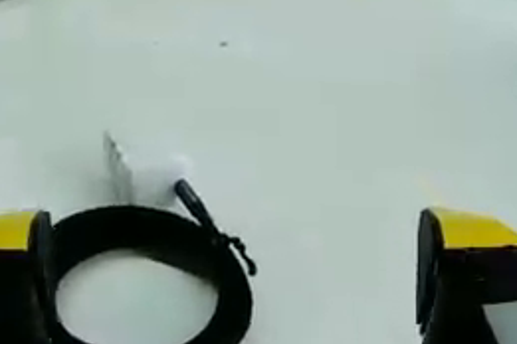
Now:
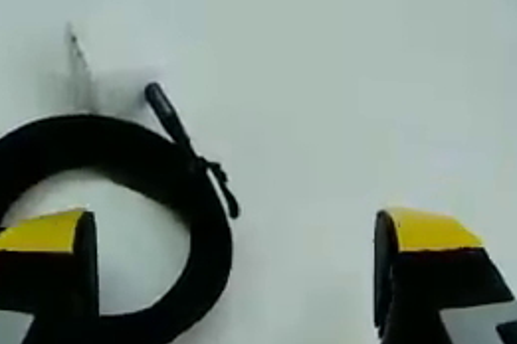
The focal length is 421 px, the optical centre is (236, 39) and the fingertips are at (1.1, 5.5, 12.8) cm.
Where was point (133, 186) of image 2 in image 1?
[165, 260]
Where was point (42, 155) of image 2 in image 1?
[84, 239]
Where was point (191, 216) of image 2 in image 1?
[218, 282]
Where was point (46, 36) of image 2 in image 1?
[85, 145]
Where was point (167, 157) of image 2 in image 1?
[194, 236]
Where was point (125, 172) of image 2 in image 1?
[157, 250]
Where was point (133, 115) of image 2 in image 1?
[164, 205]
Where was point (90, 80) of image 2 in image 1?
[130, 181]
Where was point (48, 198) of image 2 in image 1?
[93, 272]
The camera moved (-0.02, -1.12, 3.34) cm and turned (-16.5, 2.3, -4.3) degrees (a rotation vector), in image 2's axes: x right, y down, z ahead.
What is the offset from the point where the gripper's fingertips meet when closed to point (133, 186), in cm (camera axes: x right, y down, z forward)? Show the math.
In image 1: (165, 260)
Lens distortion: too large to triangulate
Depth by eye ≈ 15.2 cm
Right of the camera ≈ -4.0 cm
Down from the camera ≈ 5.7 cm
From the fingertips = (right, down, depth) - fingertips = (-4.0, 5.7, 15.2) - (1.1, 5.5, 12.8) = (-5.1, 0.2, 2.4) cm
Between the fingers? no
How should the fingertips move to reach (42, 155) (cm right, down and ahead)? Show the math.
In image 1: (84, 239)
Lens distortion: too large to triangulate
Depth by eye ≈ 14.6 cm
Right of the camera ≈ -7.5 cm
Down from the camera ≈ 4.5 cm
From the fingertips = (right, down, depth) - fingertips = (-7.5, 4.5, 14.6) - (1.1, 5.5, 12.8) = (-8.6, -1.0, 1.8) cm
Between the fingers? no
